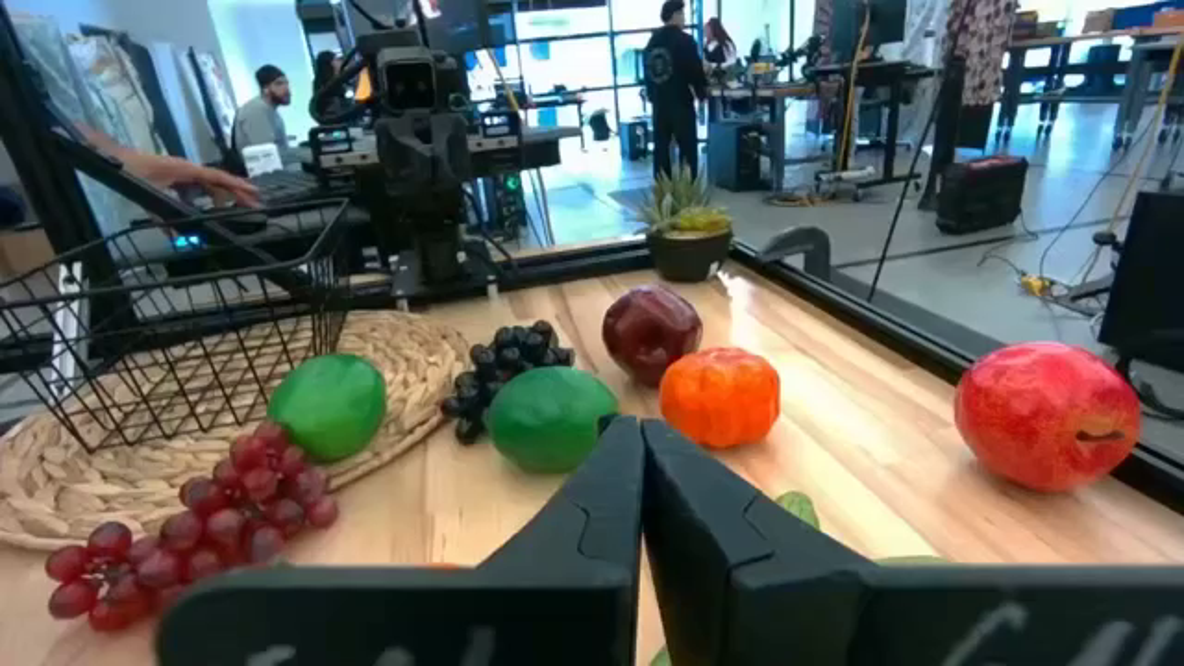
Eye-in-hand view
<question>How wide is the green lime at (326, 406), so I know how far to open the claw? No need to be exact.</question>
<answer>69 millimeters.</answer>
<question>Length of the straight line joining the green lime at (326, 406) and the dark apple at (652, 332)? No need to be exact.</question>
<answer>232 millimeters.</answer>
<question>In this picture, how far from the camera is the green lime at (326, 406)? No need to be exact.</question>
<answer>376 millimeters.</answer>
